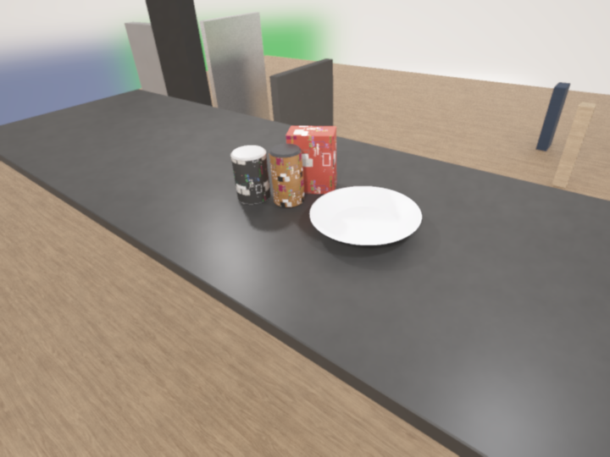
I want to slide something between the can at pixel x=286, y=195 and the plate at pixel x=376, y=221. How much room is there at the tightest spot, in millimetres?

45 millimeters

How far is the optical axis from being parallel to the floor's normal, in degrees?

56°

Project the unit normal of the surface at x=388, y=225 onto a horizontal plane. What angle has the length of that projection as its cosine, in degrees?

90°

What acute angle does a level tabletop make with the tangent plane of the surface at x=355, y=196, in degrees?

34°

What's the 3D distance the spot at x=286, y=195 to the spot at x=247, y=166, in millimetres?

100 millimeters

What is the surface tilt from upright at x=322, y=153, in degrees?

0°

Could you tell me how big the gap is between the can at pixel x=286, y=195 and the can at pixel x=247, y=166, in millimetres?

13 millimeters

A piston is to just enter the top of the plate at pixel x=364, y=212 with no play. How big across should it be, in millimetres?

205 millimeters

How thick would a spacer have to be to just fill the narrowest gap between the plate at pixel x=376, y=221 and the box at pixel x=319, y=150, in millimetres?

31 millimeters

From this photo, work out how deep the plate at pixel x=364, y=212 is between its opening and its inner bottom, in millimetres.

26 millimeters

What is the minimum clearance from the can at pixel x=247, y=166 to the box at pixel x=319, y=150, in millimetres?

44 millimeters

